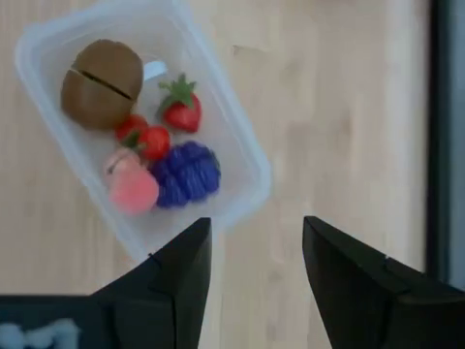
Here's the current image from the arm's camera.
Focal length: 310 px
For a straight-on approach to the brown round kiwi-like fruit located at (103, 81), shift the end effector 0.09 m left and 0.04 m up.
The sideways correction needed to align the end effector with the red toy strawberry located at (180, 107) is 0.05 m left.
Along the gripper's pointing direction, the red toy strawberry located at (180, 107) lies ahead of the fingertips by 0.15 m.
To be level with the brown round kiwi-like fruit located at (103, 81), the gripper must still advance 0.12 m.
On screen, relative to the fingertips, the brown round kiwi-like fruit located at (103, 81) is higher.
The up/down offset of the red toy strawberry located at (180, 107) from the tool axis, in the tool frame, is 0.02 m up.
